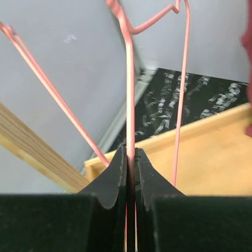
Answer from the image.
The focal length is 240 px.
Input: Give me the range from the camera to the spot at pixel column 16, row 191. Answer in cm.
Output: It's roughly 57.7 centimetres from the lens.
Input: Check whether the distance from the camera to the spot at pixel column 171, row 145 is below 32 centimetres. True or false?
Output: False.
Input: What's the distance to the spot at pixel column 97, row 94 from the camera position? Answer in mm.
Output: Close to 732 millimetres.
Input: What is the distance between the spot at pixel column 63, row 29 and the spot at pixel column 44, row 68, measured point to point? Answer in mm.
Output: Around 105 millimetres, point to point.
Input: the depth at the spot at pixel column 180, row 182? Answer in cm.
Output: Estimated at 57.6 centimetres.
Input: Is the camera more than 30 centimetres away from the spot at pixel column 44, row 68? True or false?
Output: True.
